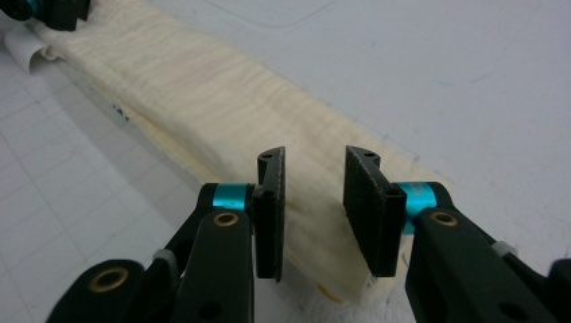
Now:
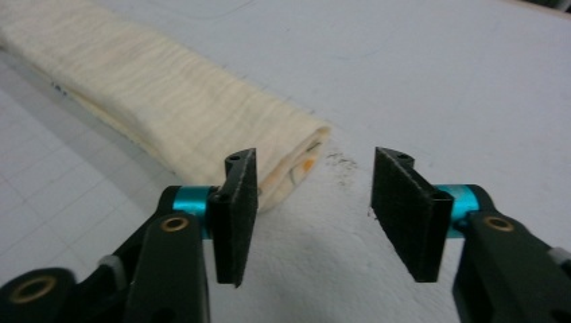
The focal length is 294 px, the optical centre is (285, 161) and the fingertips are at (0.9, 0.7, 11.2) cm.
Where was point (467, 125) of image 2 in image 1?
out of view
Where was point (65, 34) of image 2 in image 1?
[129, 45]
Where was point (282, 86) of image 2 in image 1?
[374, 120]
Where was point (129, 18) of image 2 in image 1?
[194, 25]
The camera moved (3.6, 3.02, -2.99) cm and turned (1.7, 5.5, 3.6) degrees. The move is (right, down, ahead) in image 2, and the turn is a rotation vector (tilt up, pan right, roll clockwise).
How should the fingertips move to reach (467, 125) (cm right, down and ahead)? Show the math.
In image 1: out of view, so can't triangulate
Estimated depth ≈ 18.5 cm
Right of the camera ≈ 11.6 cm
Down from the camera ≈ -2.2 cm
Offset = (right, down, depth) − fingertips = (11.6, -2.2, 18.5) − (0.9, 0.7, 11.2) = (10.7, -2.9, 7.3) cm
Between the fingers? no
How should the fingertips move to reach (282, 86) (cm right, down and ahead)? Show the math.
In image 1: (374, 120)
Lens distortion: small
With the camera's turn undone = (374, 120) rotated by (-1.7, -5.5, -3.6) degrees = (341, 125)
Disparity in x = 341 − 282 = 59 px
Pixels from centre = 341 − 285 = 56 px
Depth = (focal length × move right − pixels from centre × move ahead) / disparity = (294 × 3.6 − 56 × (-2.99)) / 59 = (1058.4 − (-167.44)) / 59 = 1225.84 / 59 = 20.8 cm
Right of the camera = (x − centre x) × depth / focal length = (282 − 285) × 20.8 / 294 = -0.2 cm
Down from the camera = (y − centre y) × depth / focal length = (86 − 161) × 20.8 / 294 = -5.3 cm
Offset = (right, down, depth) − fingertips = (-0.2, -5.3, 20.8) − (0.9, 0.7, 11.2) = (-1.1, -6.0, 9.6) cm
Between the fingers? no
